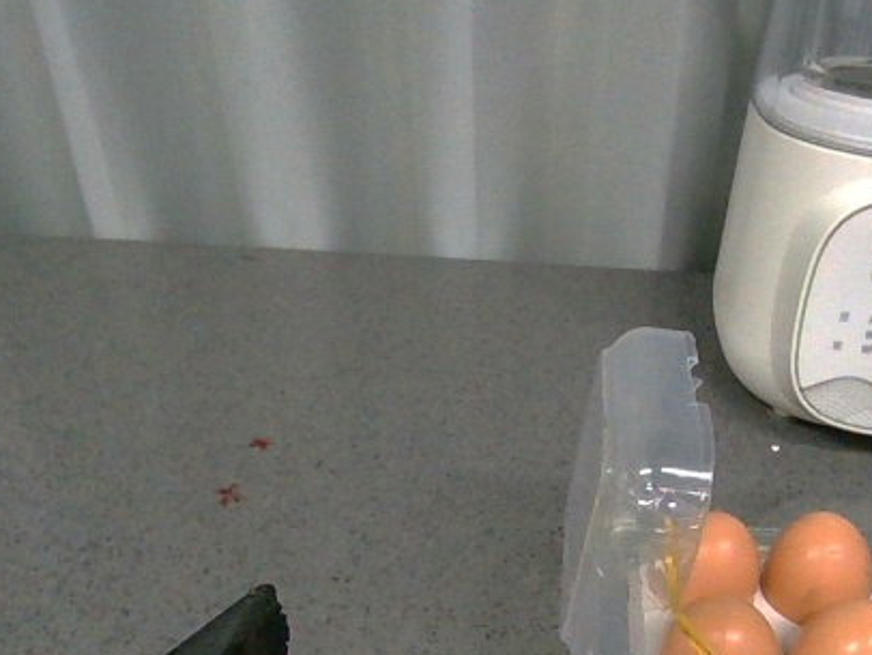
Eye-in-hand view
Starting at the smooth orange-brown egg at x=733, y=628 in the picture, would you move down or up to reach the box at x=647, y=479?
Up.
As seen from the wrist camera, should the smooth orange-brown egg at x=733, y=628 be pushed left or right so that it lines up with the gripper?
Left.
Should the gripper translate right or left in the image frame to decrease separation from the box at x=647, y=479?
Right.
